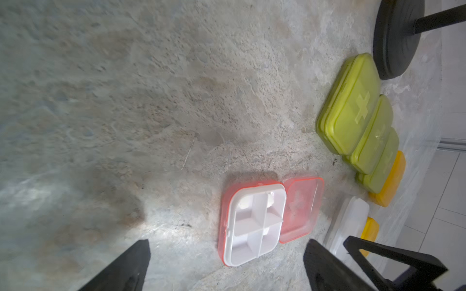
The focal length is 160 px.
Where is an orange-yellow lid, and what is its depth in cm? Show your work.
Pixel: (382, 198)
Edge pixels: (375, 203), (405, 160)
Span in the image = sqrt((405 - 375)^2 + (203 - 160)^2) = 52 px
True span ≈ 9.8 cm
Depth = focal length * true span / span in the image = 160 * 9.8 / 52 = 30.2 cm
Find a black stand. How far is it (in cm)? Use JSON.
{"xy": [402, 21], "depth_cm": 20.3}
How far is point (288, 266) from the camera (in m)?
0.21
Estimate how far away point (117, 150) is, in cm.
9.1
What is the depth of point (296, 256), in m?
0.21
